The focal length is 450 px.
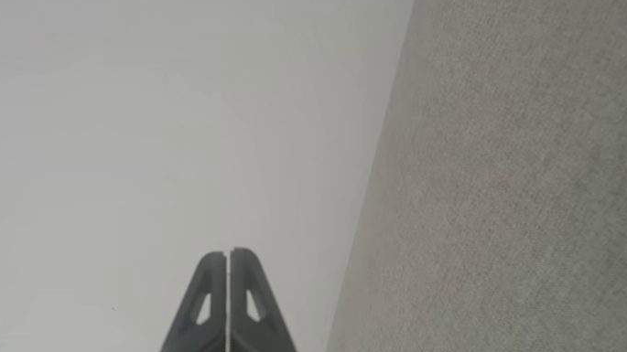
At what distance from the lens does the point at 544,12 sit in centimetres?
21.9

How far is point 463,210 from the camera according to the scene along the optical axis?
0.273 metres

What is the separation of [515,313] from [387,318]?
170 millimetres

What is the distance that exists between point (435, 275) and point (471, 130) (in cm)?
9.3

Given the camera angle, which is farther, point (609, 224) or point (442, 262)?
point (442, 262)

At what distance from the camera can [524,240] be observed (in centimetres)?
22.2

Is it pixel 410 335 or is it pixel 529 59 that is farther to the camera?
pixel 410 335

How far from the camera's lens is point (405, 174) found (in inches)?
14.36

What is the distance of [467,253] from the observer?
0.266 metres

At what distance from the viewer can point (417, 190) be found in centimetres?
33.7

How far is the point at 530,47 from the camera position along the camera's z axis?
22.6 centimetres

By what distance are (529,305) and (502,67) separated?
11.4 centimetres

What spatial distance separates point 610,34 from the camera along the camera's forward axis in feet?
0.603

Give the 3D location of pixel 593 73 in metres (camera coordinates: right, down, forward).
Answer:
(0.101, -0.038, 0.190)

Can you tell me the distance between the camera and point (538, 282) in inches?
8.34

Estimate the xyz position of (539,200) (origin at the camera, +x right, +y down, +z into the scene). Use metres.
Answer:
(0.094, 0.011, 0.214)

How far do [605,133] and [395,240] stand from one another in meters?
0.206

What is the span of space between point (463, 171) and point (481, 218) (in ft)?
0.106

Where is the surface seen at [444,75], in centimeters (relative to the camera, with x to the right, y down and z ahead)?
(8.1, -6.4, 31.2)

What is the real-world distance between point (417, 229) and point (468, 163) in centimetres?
7.6
